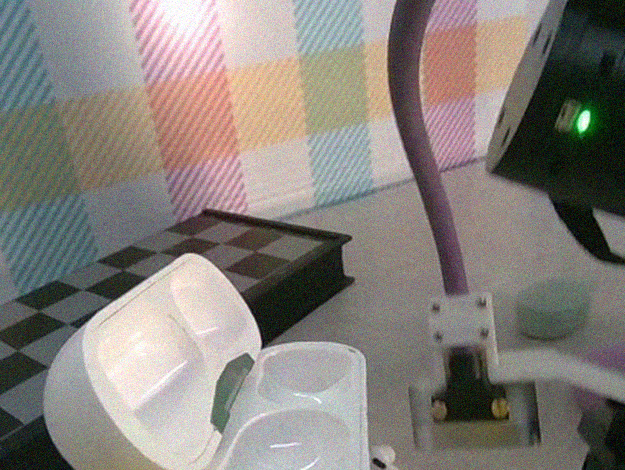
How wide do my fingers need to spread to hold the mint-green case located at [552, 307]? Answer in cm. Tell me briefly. The mint-green case located at [552, 307] is approximately 5.1 centimeters in width.
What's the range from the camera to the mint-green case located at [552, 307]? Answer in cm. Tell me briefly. Looking through the camera, the mint-green case located at [552, 307] is about 40.6 centimeters away.
